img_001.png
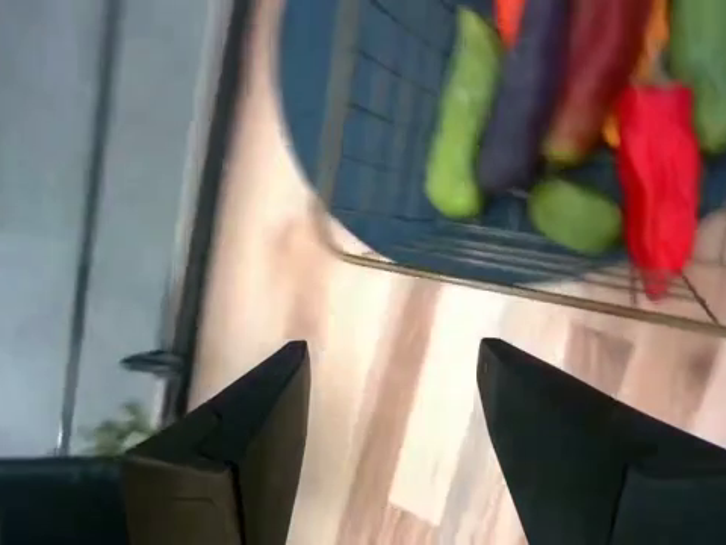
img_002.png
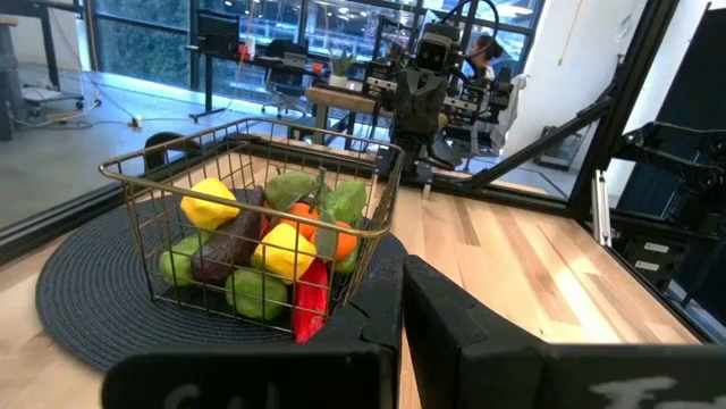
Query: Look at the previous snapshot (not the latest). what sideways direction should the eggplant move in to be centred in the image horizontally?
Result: left
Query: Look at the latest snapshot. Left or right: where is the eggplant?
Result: left
